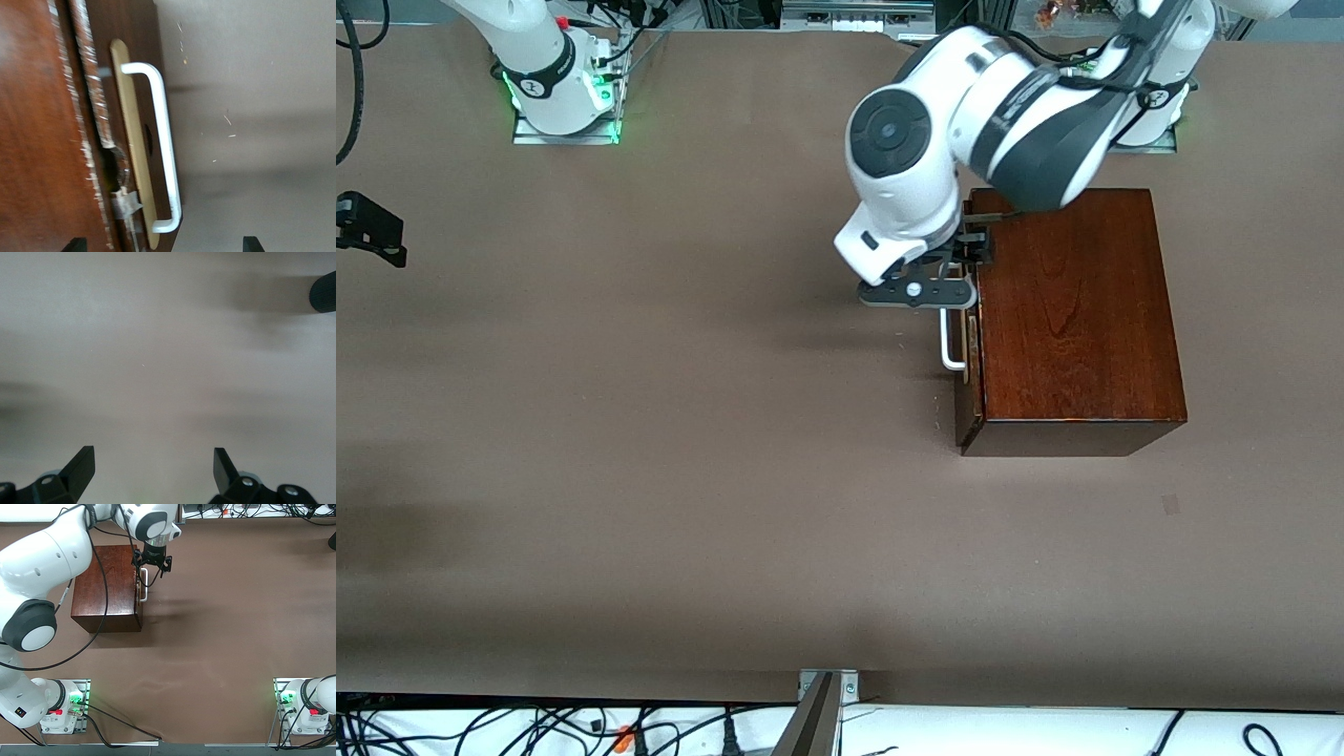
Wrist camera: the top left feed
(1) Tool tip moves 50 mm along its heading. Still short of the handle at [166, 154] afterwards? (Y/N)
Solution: Y
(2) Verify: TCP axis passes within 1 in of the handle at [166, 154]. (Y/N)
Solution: N
